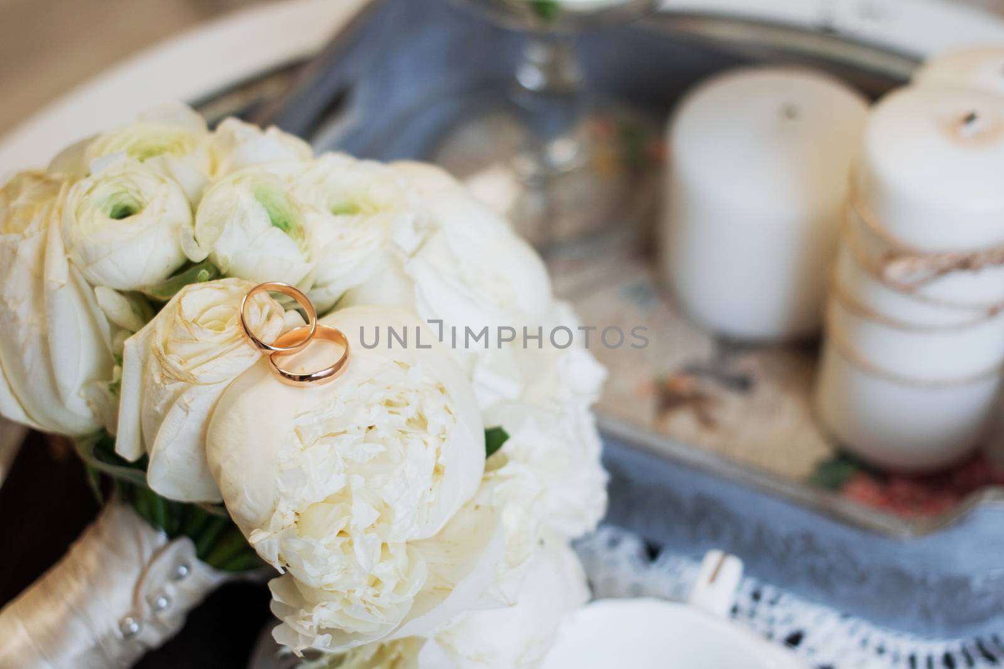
Q: is the spot at [639, 200] nearer to camera compared to the pair of gold rings near [297, 338]
A: nope
Q: is the glass goblet stem near [548, 106] nearer to camera compared to the spot at [199, 379]
A: nope
Q: is the white pillar candle near [758, 199] nearer to camera compared to the spot at [370, 566]
A: nope
Q: what is distance of the spot at [270, 339] to the camera
A rough figure will do. Reply in plain English.
A: 32 centimeters.
